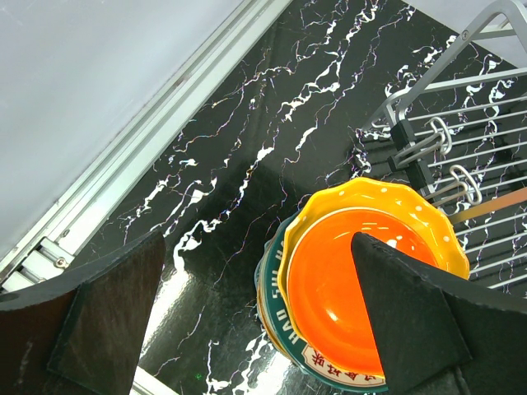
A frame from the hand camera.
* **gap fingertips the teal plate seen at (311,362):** 21.3 centimetres
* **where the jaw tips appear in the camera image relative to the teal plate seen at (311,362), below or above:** above
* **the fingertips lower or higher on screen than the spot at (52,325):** higher
